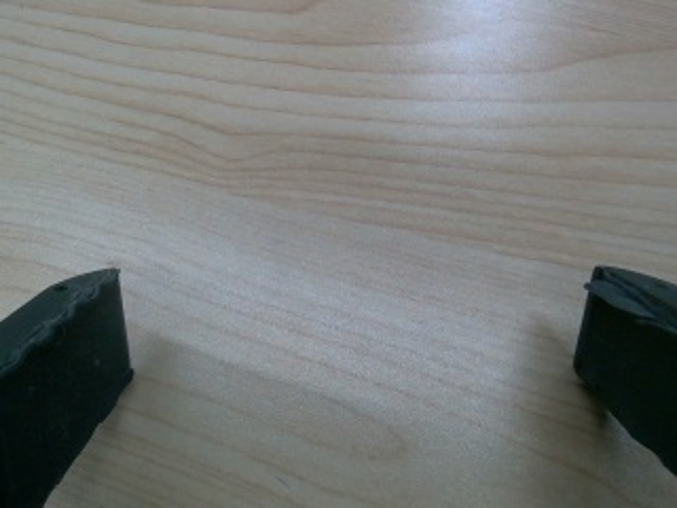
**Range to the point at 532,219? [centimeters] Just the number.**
11.6

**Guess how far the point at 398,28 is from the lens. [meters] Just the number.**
0.147

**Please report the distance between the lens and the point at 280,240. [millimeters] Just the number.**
111

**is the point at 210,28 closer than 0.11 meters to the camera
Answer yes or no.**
no

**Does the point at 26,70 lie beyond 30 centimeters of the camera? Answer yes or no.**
no

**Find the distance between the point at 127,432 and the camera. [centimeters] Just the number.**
9.1

